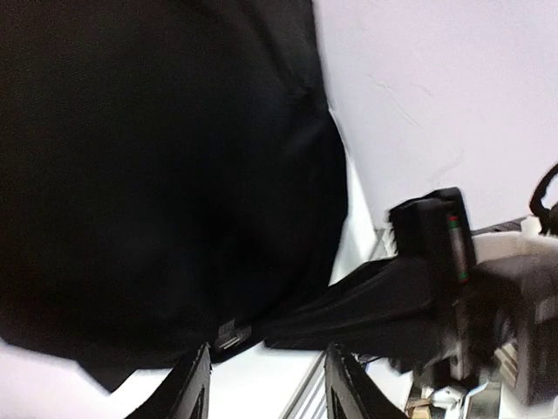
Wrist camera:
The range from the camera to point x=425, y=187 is 55.9 centimeters.
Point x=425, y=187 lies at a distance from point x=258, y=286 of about 49.3 centimeters.
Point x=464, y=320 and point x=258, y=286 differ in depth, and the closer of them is point x=464, y=320.
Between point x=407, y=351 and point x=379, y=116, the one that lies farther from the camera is point x=379, y=116.
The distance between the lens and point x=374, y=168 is 59.5 centimeters.
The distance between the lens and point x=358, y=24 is 47.1 centimeters.
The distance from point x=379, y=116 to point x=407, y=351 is 51.4 centimeters.
